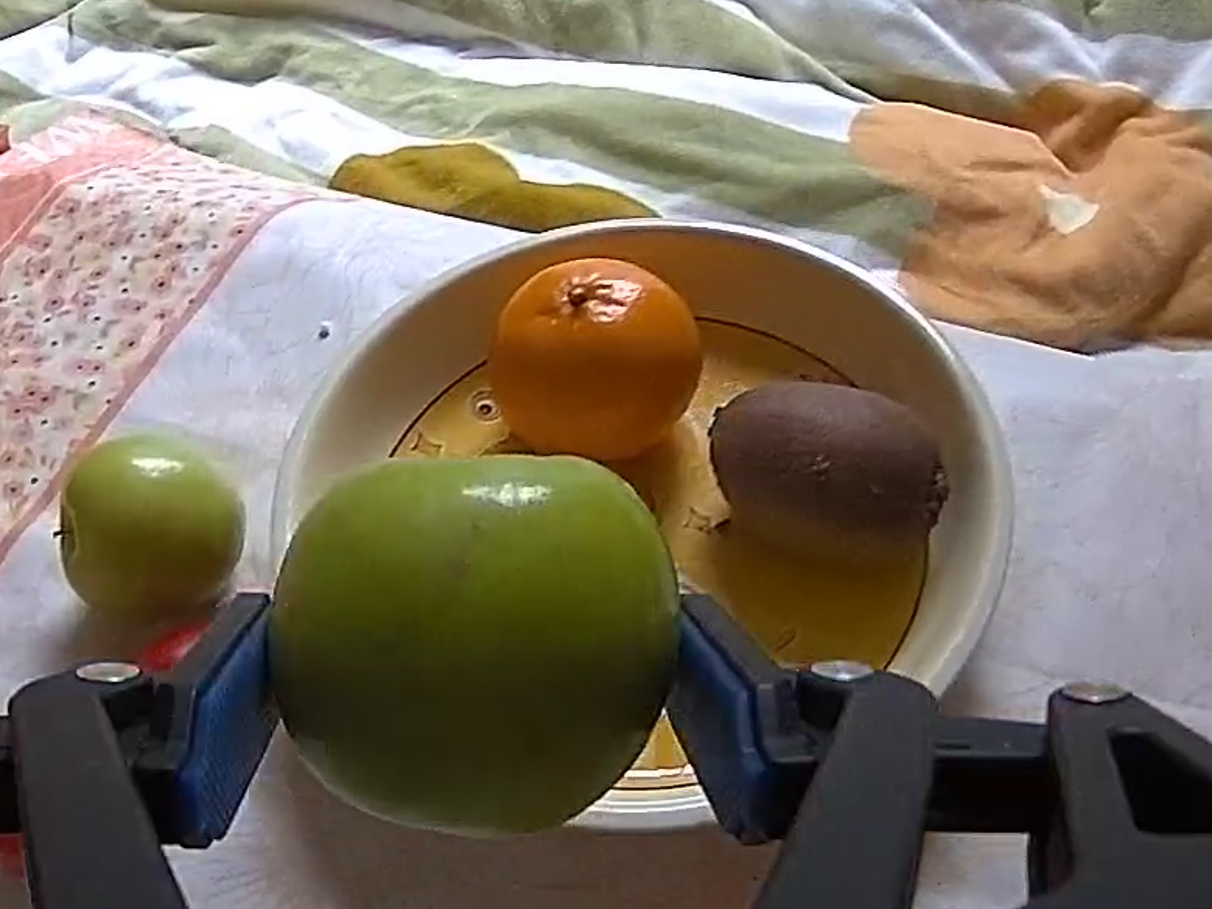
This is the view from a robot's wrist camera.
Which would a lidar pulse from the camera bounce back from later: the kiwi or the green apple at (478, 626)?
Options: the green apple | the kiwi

the kiwi

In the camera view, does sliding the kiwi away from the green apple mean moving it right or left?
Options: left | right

right

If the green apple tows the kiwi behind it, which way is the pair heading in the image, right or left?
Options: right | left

left

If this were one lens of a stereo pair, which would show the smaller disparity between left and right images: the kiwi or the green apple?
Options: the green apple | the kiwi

the kiwi

